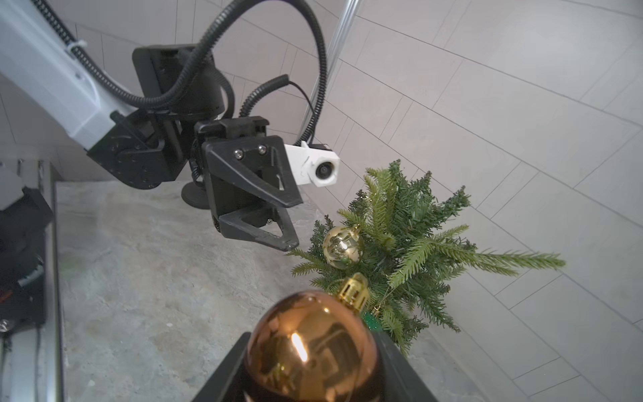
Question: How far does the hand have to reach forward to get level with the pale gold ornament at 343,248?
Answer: 7.2 inches

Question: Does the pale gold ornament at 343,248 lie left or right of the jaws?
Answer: right

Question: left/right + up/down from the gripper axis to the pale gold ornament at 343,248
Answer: 1.6 inches to the right and 3.2 inches down

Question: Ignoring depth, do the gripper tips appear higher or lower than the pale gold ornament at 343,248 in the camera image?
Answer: lower

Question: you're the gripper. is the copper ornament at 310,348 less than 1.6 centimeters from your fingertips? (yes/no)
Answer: no

